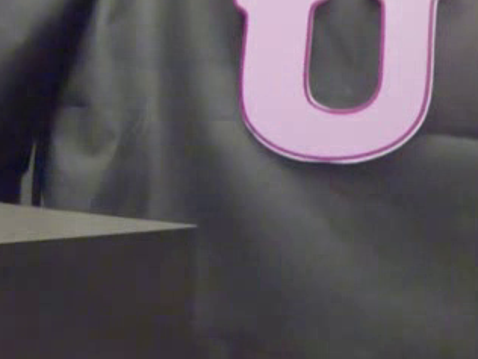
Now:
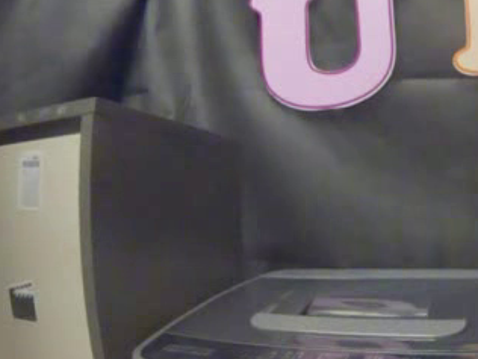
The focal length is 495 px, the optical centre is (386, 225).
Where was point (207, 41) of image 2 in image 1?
[173, 43]
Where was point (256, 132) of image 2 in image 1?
[224, 178]
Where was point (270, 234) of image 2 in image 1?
[233, 308]
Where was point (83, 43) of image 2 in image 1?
[10, 35]
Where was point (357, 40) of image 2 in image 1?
[379, 68]
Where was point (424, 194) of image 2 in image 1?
[444, 297]
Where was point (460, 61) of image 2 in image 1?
out of view
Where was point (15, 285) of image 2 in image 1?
out of view
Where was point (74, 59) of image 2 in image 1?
out of view
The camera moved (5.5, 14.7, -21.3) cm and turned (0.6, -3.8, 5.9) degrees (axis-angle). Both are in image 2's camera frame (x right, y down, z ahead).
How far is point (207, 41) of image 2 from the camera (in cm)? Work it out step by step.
Same point in image 1: (173, 43)
Lens distortion: too large to triangulate
Depth by eye ≈ 82.0 cm
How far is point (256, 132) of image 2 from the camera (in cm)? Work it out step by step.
Same point in image 1: (224, 178)
Lens distortion: too large to triangulate
Depth by eye ≈ 80.8 cm
